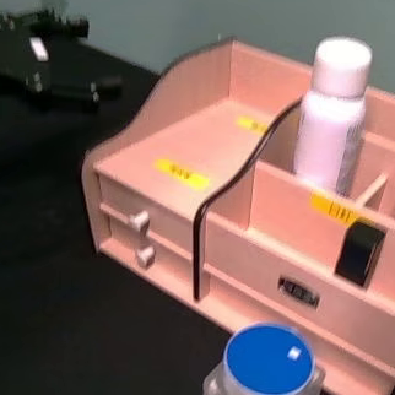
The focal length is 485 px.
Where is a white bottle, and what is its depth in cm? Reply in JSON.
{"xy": [331, 116], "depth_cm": 30.6}
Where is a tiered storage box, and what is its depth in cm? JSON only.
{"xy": [151, 147], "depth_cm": 39.4}
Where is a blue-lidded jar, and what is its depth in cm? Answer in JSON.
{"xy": [261, 386], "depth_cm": 27.1}
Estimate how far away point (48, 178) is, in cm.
49.0
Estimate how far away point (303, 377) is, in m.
0.278
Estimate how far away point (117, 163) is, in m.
0.373
